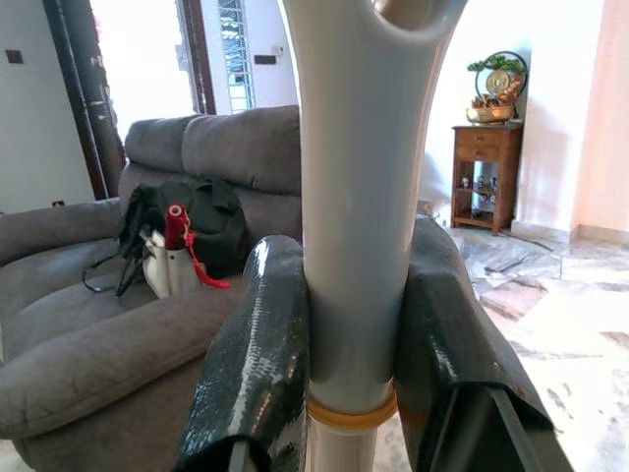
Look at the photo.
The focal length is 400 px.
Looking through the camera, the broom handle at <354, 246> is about 2.7 in away.
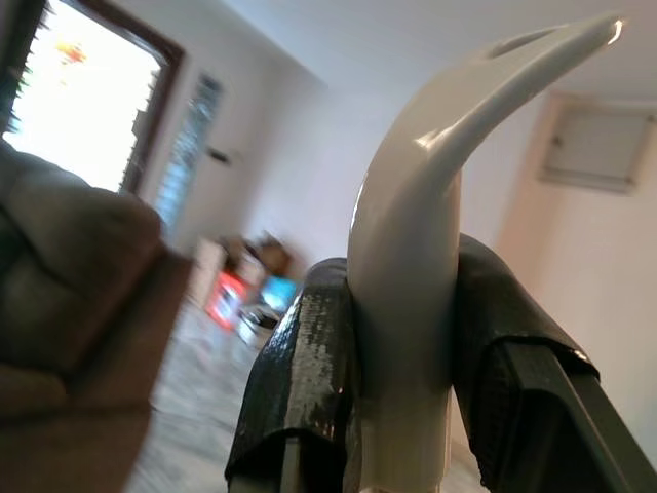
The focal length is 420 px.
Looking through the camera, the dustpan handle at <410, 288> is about 2.8 in away.
